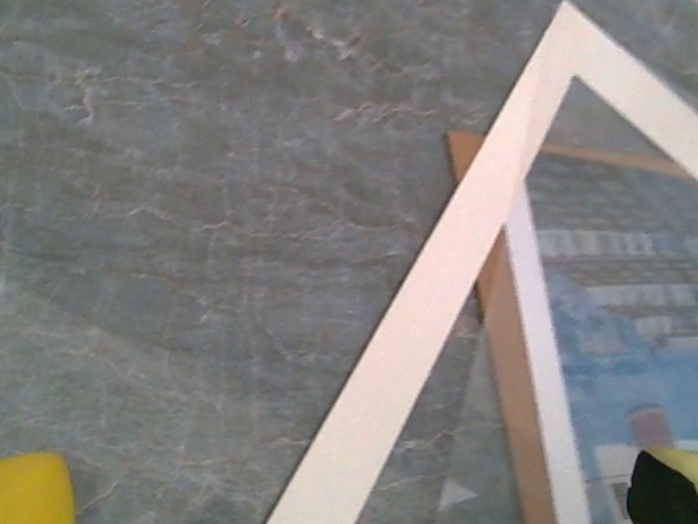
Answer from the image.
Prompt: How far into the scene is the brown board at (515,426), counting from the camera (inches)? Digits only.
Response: 9.3

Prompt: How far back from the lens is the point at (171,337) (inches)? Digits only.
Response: 7.7

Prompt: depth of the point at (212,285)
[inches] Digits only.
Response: 8.1

